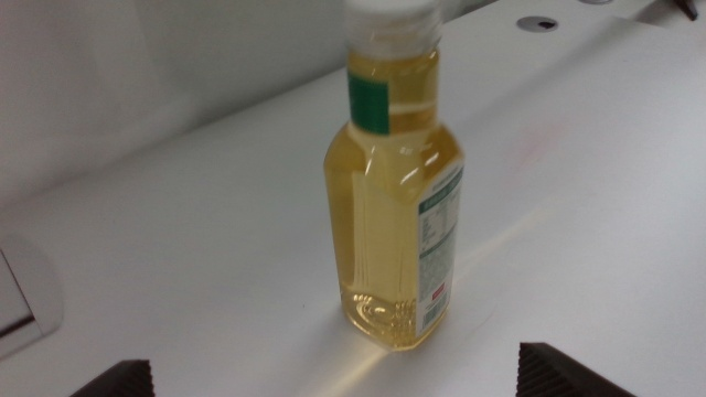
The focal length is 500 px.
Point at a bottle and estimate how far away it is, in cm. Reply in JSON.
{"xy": [393, 163], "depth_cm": 21.5}
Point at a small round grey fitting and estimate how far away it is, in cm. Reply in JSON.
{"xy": [533, 23], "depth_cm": 59.8}
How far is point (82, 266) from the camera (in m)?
0.377
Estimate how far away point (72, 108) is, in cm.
39.6
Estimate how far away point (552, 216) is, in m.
0.364
